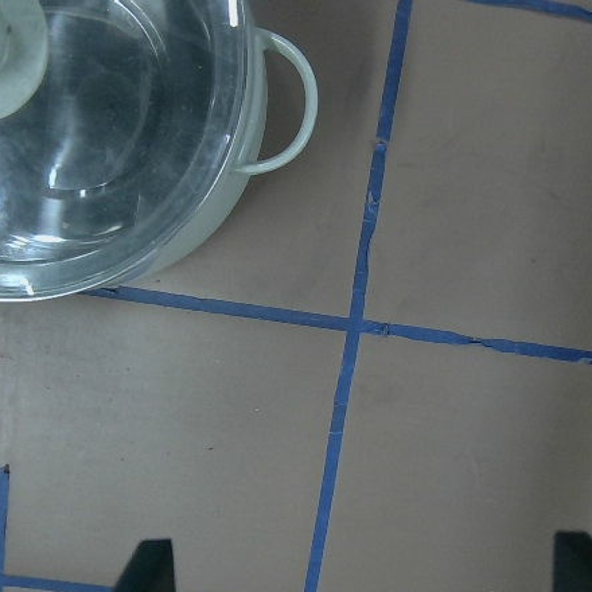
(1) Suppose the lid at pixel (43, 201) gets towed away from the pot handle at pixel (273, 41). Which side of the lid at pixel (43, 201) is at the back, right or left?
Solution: Right.
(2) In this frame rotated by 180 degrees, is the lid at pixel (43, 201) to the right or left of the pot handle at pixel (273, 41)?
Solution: Right.
